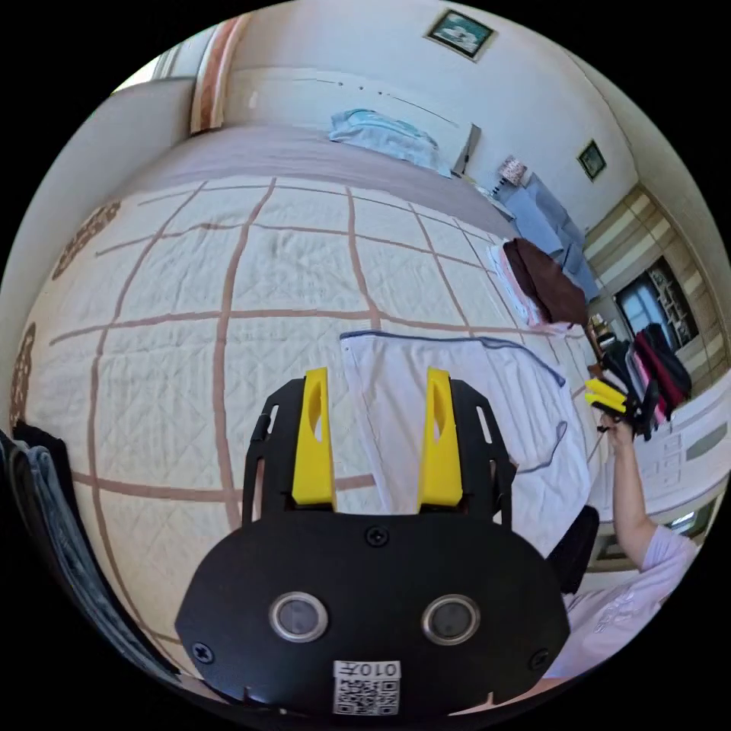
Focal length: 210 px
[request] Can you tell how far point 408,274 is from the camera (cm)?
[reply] 33.8 centimeters
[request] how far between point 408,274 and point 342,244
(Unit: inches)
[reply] 4.8 inches
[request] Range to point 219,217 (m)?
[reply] 0.257 meters
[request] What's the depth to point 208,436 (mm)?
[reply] 160 millimeters
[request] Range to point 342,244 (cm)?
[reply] 31.6 centimeters
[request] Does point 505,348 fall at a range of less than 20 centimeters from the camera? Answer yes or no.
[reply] no
